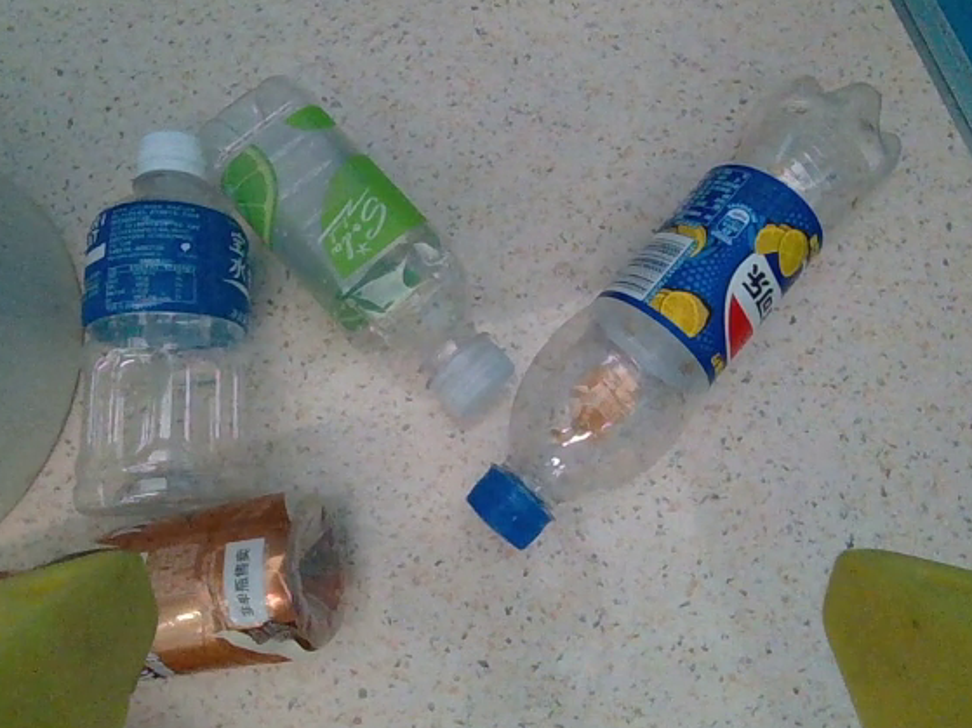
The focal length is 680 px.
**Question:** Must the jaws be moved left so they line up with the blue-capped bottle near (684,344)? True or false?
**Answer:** false

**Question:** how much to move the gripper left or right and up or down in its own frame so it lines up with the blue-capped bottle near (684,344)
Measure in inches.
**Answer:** right by 2.9 in / down by 1.6 in

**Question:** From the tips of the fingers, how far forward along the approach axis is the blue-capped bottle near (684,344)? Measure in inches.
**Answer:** 6.0 in

